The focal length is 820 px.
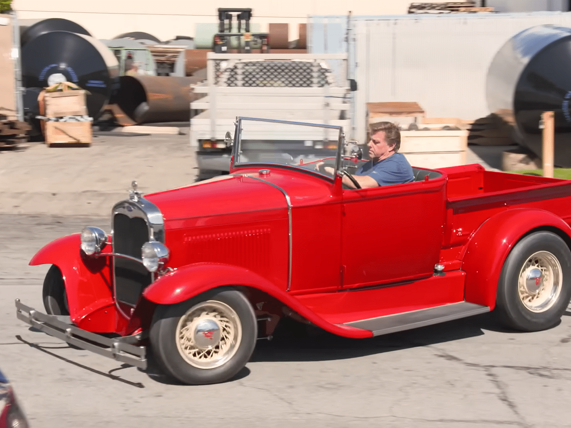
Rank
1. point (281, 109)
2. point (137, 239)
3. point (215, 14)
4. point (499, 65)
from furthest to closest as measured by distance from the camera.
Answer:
point (215, 14) → point (499, 65) → point (281, 109) → point (137, 239)

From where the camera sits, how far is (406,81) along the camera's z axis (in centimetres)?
1981

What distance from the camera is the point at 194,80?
2300 cm

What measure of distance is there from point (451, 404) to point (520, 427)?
1.49ft

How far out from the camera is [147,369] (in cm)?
529

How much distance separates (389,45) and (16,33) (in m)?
8.65

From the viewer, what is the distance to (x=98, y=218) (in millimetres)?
11370

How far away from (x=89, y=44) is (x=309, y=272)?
51.1ft

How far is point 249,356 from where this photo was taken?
507cm

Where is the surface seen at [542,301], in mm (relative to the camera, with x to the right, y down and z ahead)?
(1974, 673, 6408)

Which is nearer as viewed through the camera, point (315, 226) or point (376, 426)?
point (376, 426)

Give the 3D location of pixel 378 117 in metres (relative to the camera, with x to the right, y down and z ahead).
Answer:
(1.62, -1.69, 14.48)

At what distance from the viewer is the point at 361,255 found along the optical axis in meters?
5.72

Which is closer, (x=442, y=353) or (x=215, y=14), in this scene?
(x=442, y=353)

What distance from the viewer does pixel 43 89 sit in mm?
18705

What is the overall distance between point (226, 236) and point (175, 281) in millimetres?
575

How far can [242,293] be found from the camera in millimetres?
5064

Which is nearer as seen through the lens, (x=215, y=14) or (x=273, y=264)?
(x=273, y=264)

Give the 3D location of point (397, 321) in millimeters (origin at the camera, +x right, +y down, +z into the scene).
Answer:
(765, 734, 5650)

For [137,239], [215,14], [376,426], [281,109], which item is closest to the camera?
[376,426]

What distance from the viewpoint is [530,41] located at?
16073mm

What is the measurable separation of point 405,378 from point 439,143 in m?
8.38

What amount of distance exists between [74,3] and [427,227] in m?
32.2
